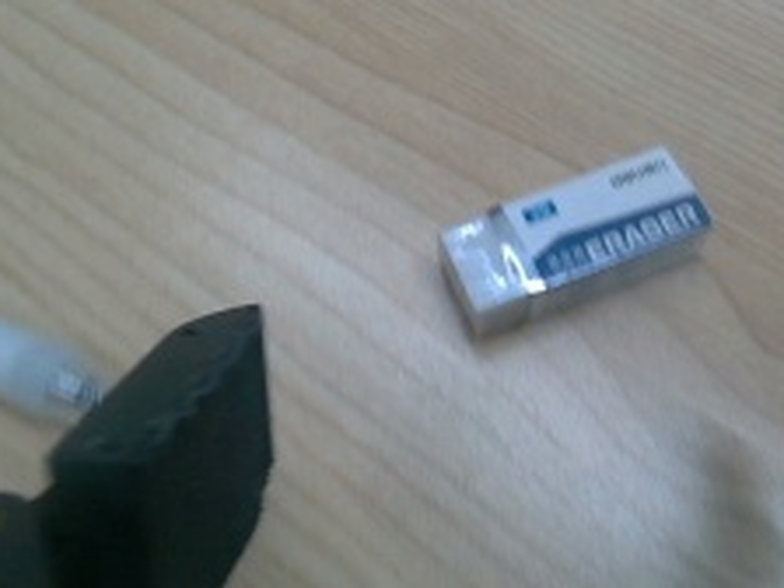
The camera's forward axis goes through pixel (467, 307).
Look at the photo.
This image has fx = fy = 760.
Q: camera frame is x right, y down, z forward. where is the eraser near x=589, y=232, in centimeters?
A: (2.0, -1.2, 12.6)
